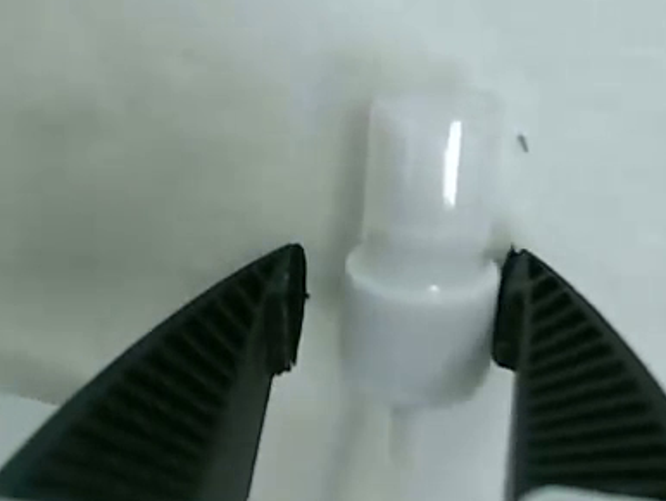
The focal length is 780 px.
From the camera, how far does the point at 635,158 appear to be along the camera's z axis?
127 mm

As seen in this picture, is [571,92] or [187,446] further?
[571,92]

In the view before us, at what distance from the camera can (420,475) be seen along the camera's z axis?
15.2cm

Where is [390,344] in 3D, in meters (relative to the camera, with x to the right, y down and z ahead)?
(0.009, 0.015, 0.125)

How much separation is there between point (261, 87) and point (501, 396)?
2.80 inches

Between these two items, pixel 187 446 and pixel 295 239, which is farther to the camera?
pixel 295 239

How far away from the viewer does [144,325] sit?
13.8 cm

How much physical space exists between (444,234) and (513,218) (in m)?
0.015

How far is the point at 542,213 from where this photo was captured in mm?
131

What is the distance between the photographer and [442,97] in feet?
0.398

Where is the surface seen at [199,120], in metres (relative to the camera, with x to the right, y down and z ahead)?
(-0.021, -0.021, 0.125)

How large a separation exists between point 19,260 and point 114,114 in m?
0.031

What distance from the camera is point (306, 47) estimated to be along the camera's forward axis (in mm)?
120

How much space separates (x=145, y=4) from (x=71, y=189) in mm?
33

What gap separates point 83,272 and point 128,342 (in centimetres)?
1.5

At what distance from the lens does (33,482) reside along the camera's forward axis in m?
0.088

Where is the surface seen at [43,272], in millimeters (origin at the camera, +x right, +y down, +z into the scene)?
(-49, 4, 135)

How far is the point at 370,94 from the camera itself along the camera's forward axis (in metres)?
0.123

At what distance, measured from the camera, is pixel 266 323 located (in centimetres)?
12.2
